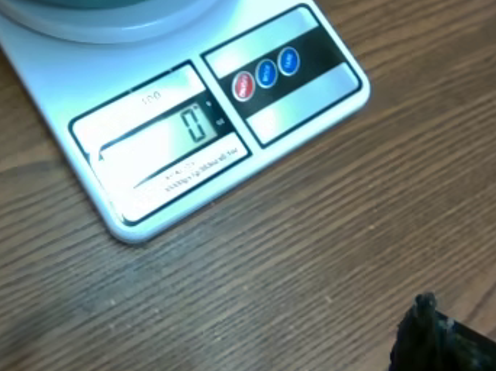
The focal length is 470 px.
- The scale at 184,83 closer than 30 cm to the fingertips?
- yes
